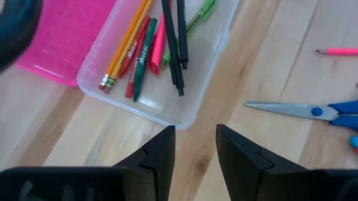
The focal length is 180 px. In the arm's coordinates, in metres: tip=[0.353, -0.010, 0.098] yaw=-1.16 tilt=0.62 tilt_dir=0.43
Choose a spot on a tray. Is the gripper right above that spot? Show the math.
Tray: pixel (154, 103)
Spot straight below the gripper: (190, 142)
Error right in the picture ≈ -0.044 m
Error up in the picture ≈ 0.045 m
Picture right, in the arm's axes = (cos(yaw), sin(yaw)) = (cos(-1.16), sin(-1.16)) = (0.399, -0.917)
Picture up, in the arm's axes = (-sin(yaw), cos(yaw)) = (0.917, 0.399)
Move = error right × picture right + error up × picture up = -0.044 × (0.399, -0.917) + 0.045 × (0.917, 0.399) = (0.024, 0.058) m
Target = tip + move = (0.353, -0.010) + (0.024, 0.058) = (0.377, 0.048) m
Length of the move = √(0.024² + 0.058²) = 0.063 m
Lined up (within 0.02 m)? 0.063 ≥ 0.02, so no
